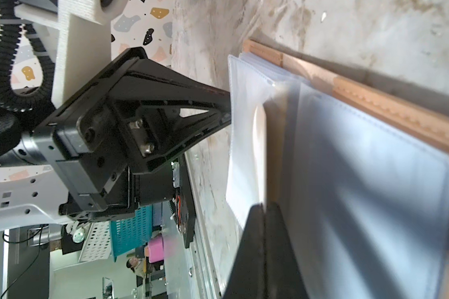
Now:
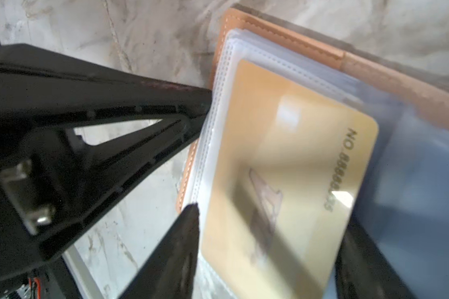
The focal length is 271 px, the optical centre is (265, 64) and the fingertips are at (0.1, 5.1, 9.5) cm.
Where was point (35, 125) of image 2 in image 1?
[141, 104]
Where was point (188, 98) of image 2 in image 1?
[220, 99]
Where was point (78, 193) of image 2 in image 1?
[165, 141]
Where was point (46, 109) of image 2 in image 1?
[146, 97]
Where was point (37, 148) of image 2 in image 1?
[144, 115]
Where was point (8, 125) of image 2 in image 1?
[131, 103]
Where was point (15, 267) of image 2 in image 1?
[138, 169]
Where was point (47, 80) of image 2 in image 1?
[150, 81]
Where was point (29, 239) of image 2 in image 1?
[142, 158]
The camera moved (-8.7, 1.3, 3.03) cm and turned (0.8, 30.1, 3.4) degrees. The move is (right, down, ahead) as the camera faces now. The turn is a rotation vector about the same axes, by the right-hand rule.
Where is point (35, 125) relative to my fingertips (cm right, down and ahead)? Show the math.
Match in image 1: (141, 104)
Lens distortion: small
Without the rotation = (141, 104) rotated by (-0.8, -30.1, -3.4) degrees = (-113, 149)
Parallax in x = -113 - 35 = -148 px
Pixels from centre = -113 - 265 = -378 px
Depth = (focal length * move right - pixels from centre * move ahead) / parallax = (271 * (-8.7) - (-378) * 3.03) / (-148) = (-2357.7 - (-1145.34)) / (-148) = -1212.36 / (-148) = 8.2 cm
Right of the camera = (x - centre x) * depth / focal length = (35 - 265) * 8.2 / 271 = -7.0 cm
Down from the camera = (y - centre y) * depth / focal length = (125 - 64) * 8.2 / 271 = 1.8 cm
From the fingertips = (right, down, depth) - fingertips = (-7.0, 1.8, 8.2) - (0.1, 5.1, 9.5) = (-7.1, -3.3, -1.3) cm
Is that point where the fingertips would close? no
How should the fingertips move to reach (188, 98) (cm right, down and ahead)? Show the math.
Match in image 1: (220, 99)
Lens distortion: small
Without the rotation = (220, 99) rotated by (-0.8, -30.1, -3.4) degrees = (44, 122)
Parallax in x = 44 - 188 = -144 px
Pixels from centre = 44 - 265 = -221 px
Depth = (focal length * move right - pixels from centre * move ahead) / parallax = (271 * (-8.7) - (-221) * 3.03) / (-144) = (-2357.7 - (-669.63)) / (-144) = -1688.07 / (-144) = 11.7 cm
Right of the camera = (x - centre x) * depth / focal length = (188 - 265) * 11.7 / 271 = -3.3 cm
Down from the camera = (y - centre y) * depth / focal length = (98 - 64) * 11.7 / 271 = 1.5 cm
From the fingertips = (right, down, depth) - fingertips = (-3.3, 1.5, 11.7) - (0.1, 5.1, 9.5) = (-3.4, -3.6, 2.2) cm
Is that point where the fingertips would close? no
